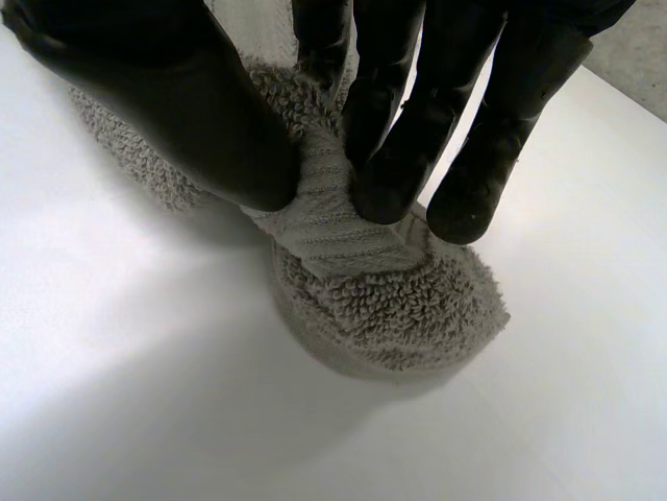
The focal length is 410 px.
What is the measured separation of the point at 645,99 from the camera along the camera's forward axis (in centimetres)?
51.2

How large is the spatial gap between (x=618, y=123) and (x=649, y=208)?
137mm

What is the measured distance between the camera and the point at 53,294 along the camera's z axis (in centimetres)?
16.3

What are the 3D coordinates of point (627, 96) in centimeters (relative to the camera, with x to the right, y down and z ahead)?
(38.3, -19.3, 52.2)

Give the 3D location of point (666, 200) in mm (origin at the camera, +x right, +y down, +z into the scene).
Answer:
(321, -44, 388)

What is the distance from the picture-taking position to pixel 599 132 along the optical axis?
0.431m

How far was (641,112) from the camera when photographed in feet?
1.630

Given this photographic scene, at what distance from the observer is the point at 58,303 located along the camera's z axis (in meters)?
0.162

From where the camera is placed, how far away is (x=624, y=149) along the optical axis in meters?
0.423

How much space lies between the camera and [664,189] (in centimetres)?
39.9

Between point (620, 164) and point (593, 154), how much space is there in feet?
0.103

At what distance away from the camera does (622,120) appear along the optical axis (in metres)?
0.466

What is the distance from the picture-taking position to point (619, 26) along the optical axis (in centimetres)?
50.8

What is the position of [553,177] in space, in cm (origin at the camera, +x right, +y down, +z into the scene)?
(19.3, -5.9, 35.1)
